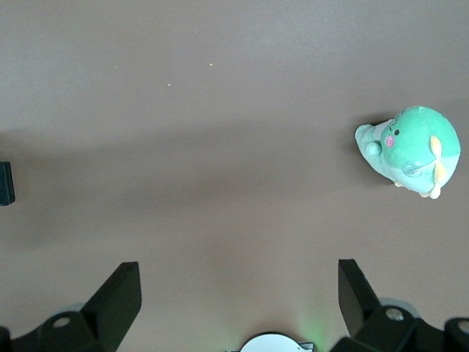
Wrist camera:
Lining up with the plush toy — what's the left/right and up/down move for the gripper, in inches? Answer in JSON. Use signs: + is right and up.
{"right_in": 8.6, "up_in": 0.7}
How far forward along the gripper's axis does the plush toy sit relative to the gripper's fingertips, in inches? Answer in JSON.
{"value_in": 11.5}
